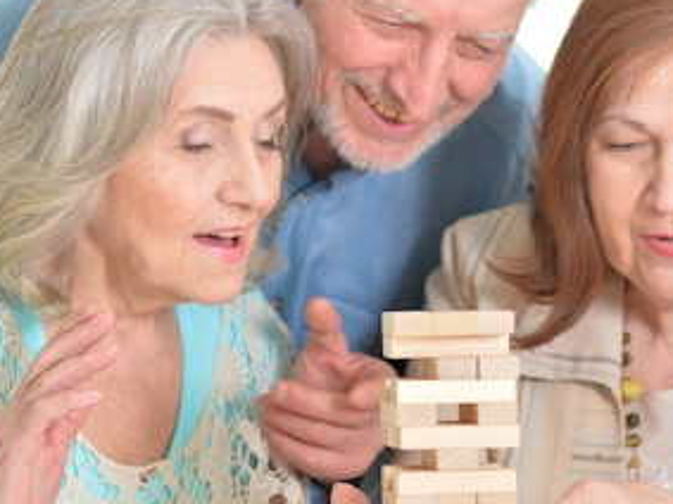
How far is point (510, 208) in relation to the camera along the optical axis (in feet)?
10.1

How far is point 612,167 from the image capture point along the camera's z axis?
109 inches

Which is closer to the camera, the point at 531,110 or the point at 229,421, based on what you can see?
the point at 229,421

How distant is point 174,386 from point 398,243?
26.8 inches

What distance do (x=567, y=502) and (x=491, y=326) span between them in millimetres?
269

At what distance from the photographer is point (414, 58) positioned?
3044 mm

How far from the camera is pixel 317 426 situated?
2.78 meters

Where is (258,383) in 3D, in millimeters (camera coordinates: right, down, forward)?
(-108, 182, 2895)

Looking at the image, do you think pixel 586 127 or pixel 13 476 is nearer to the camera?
pixel 13 476

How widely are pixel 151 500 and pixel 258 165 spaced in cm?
45

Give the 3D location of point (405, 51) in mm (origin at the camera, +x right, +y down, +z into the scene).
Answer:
(101, -293, 3057)

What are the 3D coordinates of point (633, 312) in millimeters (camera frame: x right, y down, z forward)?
(419, 85, 2936)

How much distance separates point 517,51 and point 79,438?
52.9 inches

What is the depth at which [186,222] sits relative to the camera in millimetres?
2627

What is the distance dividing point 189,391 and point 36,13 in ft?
1.72

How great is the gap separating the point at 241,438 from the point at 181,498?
0.47 ft

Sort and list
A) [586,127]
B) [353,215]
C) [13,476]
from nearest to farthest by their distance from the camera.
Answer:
[13,476] → [586,127] → [353,215]

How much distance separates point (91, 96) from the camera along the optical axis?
2602mm

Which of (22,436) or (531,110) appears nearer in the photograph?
(22,436)

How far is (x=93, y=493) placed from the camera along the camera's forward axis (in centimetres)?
262

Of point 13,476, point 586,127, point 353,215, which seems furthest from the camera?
point 353,215

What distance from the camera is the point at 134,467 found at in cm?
267

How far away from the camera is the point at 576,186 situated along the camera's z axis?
2853mm
